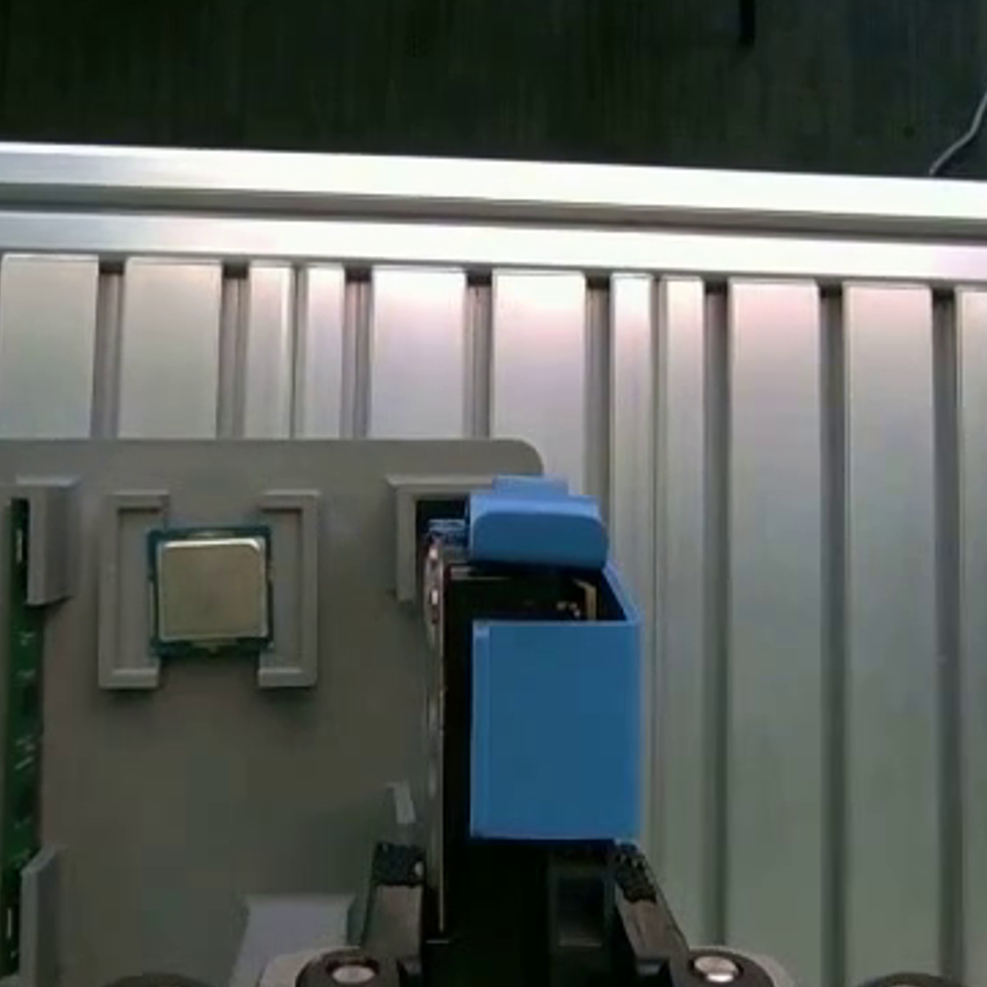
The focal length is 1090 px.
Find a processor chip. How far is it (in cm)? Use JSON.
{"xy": [209, 572], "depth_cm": 32.1}
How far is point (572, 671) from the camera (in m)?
0.12
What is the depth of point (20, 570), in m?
0.31
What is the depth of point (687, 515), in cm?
35.3
